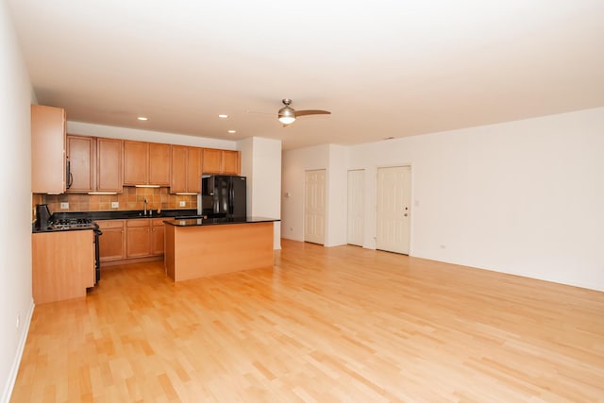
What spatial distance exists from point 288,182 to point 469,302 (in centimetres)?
607

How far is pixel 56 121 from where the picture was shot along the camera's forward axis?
3.62m

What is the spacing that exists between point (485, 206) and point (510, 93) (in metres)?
2.42

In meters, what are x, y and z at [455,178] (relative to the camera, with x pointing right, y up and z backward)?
(2.98, 0.44, -6.11)

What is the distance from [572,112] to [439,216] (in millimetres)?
2649

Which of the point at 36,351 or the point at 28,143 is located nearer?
the point at 36,351

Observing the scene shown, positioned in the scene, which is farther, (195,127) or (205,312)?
(195,127)

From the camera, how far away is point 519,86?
362 centimetres

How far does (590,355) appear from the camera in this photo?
105 inches

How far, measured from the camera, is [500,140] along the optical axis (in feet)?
18.0

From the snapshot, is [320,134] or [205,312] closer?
[205,312]

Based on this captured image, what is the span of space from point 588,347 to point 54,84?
20.3 feet

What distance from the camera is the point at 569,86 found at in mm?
3607

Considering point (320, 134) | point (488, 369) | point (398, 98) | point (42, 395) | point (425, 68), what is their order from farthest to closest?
point (320, 134) → point (398, 98) → point (425, 68) → point (488, 369) → point (42, 395)

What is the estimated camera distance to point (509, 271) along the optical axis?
5395mm

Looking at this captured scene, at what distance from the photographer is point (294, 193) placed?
8.94 meters

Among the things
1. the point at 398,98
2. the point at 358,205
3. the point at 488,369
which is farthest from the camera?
the point at 358,205

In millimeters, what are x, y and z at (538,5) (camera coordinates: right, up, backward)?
(1567, 1301, -2082)

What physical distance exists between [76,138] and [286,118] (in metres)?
3.98

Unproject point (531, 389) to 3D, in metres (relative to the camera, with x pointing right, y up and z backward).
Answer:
(1.60, -1.30, -2.18)

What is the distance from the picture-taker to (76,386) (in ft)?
7.05

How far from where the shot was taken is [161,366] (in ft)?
7.89

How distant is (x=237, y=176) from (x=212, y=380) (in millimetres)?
5241
